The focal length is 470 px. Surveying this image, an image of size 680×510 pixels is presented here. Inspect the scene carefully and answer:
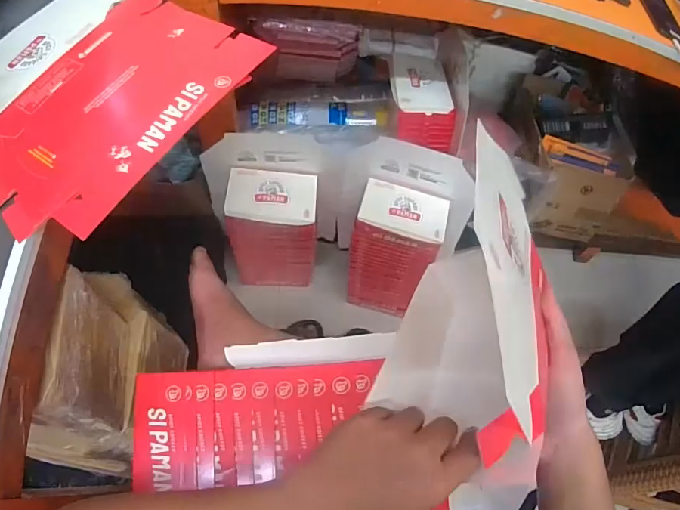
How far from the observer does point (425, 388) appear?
40.0 cm

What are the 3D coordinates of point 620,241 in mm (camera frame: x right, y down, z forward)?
(856, -41, 1230)

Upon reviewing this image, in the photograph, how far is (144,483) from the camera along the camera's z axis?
1.314ft

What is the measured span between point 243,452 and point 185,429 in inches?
2.53

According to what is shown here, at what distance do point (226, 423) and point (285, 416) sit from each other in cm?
6.0

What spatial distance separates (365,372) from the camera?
452 millimetres

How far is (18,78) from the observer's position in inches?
16.85

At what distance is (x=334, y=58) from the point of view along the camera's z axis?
1.195 m

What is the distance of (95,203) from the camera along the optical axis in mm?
363

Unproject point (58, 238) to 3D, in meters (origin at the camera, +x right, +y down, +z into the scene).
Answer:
(-0.278, -0.017, 0.404)

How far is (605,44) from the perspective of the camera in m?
0.630

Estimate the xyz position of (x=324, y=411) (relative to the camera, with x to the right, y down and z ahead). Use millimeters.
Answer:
(-13, 151, 435)

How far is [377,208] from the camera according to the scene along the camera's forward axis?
91.6 cm

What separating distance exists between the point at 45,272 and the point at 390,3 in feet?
1.865

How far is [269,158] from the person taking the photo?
89.9 cm

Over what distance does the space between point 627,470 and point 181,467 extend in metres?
0.937

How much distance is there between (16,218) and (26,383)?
0.509 feet
